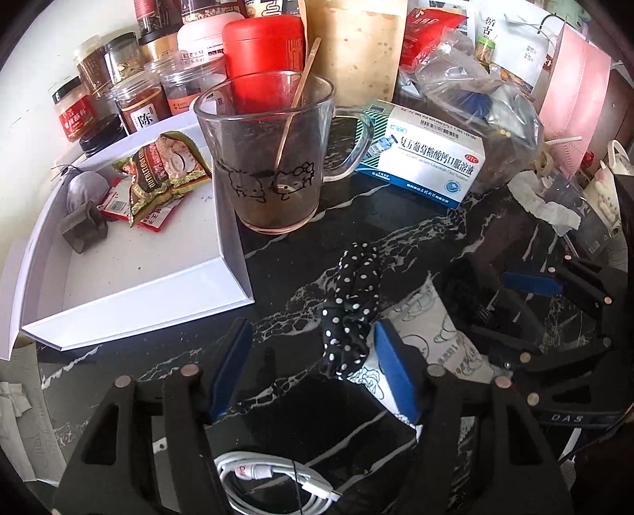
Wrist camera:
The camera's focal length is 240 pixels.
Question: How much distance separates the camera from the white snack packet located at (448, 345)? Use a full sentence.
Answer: The z-distance from the camera to the white snack packet located at (448, 345) is 10.6 centimetres.

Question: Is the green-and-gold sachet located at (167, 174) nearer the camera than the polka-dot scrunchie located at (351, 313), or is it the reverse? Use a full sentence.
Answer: Between the green-and-gold sachet located at (167, 174) and the polka-dot scrunchie located at (351, 313), the one more in the foreground is the polka-dot scrunchie.

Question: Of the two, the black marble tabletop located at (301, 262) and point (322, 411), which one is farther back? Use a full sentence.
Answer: Out of the black marble tabletop located at (301, 262) and point (322, 411), the one further from the camera is the black marble tabletop located at (301, 262).

